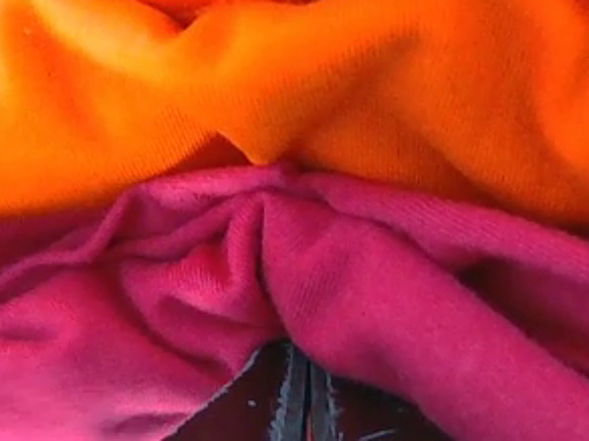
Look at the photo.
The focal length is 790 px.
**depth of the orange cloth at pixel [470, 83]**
Estimated at 4.0 in.

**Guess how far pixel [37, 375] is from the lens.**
That's 4.7 in.

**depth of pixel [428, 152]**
About 4.4 in.

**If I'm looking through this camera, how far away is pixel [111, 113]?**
Pixel [111, 113] sits about 4.5 in away.

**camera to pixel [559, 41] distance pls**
Approximately 3.9 in.

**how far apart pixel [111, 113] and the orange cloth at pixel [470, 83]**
~2.0 in

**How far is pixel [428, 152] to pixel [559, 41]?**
About 0.9 in.

